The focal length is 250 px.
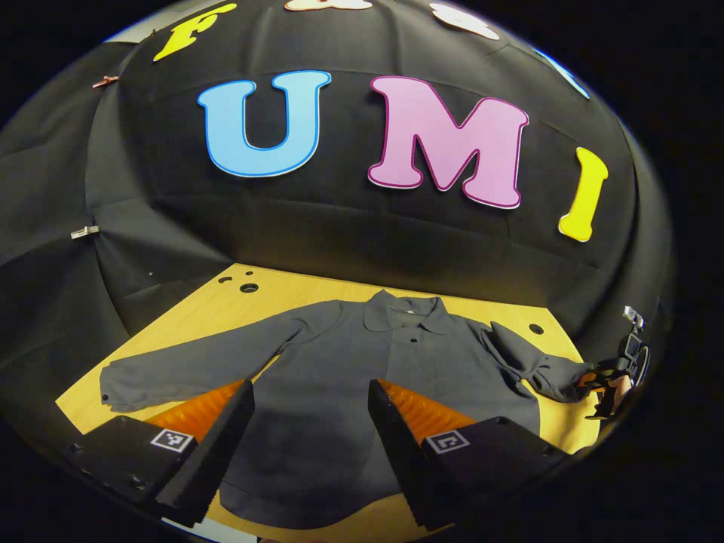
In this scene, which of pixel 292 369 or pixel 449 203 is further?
pixel 449 203

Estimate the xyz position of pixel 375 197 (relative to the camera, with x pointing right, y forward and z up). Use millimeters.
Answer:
(35, 525, 188)

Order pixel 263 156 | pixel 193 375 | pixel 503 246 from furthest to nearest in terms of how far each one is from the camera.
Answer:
pixel 503 246 → pixel 263 156 → pixel 193 375

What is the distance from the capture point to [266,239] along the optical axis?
0.632 meters

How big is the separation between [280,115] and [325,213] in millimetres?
291

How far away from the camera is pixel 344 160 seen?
0.476 metres

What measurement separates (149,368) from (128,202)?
24.97 inches

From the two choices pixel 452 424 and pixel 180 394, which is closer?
pixel 452 424

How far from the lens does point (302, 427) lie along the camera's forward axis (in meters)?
0.260

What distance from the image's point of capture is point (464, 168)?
0.445 meters

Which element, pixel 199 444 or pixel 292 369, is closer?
pixel 199 444

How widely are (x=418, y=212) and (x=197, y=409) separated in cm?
55.2

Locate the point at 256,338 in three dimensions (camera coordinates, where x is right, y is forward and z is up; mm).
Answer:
(-201, 421, -151)

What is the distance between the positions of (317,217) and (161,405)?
0.561 m

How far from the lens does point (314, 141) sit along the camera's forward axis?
0.450 m

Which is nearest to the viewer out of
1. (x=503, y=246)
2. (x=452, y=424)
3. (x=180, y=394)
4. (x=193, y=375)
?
(x=452, y=424)

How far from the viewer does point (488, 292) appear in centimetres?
65.3

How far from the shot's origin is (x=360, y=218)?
563 millimetres

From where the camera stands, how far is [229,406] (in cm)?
9.9

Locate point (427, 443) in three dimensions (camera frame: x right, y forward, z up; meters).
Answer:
(0.034, 0.078, -0.083)

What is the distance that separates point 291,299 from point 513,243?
23.48 inches

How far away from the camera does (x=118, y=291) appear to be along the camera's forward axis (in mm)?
489

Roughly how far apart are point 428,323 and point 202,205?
0.712 meters
